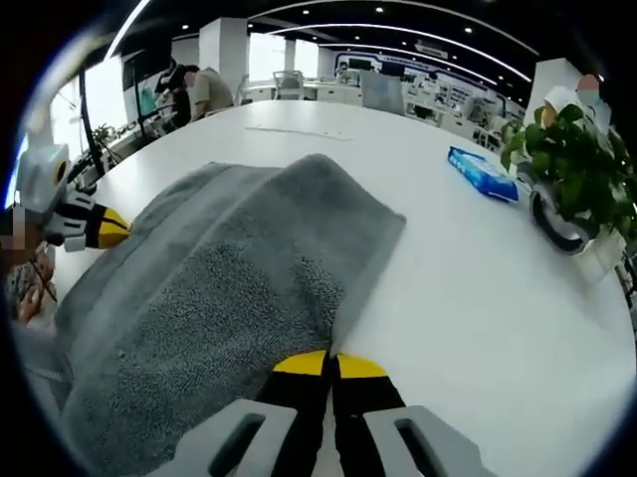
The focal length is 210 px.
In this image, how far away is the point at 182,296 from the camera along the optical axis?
4.51 inches

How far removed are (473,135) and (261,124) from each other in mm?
2558

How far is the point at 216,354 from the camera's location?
97mm

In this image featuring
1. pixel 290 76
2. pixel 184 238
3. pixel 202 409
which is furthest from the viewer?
pixel 290 76

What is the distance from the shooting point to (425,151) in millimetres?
405

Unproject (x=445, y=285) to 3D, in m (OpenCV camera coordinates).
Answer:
(0.100, 0.027, 0.157)

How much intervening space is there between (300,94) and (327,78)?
3.00 m

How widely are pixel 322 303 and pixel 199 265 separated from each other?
89mm

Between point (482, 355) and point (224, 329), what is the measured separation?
0.592 ft

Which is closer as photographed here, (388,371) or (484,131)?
(388,371)

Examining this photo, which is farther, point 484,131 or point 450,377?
point 484,131

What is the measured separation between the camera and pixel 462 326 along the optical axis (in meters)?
0.13

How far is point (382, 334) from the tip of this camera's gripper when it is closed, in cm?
2.6

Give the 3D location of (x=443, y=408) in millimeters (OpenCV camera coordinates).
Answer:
(73, 98, 90)

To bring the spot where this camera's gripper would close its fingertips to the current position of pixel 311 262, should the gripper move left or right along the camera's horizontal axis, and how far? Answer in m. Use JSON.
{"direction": "left", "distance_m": 0.022}

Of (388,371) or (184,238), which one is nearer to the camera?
(388,371)

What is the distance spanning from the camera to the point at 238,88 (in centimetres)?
142.6

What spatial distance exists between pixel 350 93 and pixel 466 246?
267.7cm

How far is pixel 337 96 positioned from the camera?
6.751 ft

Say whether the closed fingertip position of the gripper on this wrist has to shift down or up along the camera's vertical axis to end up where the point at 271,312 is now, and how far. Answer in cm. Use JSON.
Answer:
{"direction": "up", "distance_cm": 2.1}

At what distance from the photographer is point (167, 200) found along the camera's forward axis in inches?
8.02

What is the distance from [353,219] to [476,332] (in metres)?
0.14

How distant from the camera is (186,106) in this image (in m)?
1.37

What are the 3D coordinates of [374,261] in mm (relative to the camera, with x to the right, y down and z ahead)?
(38, 6, 164)

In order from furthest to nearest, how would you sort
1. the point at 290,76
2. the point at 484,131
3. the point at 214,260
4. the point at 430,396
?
1. the point at 290,76
2. the point at 484,131
3. the point at 214,260
4. the point at 430,396

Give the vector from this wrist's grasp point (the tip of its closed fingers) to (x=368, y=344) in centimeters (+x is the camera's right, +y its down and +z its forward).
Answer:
(1.5, 0.2, -0.4)

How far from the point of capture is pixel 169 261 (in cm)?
14.1
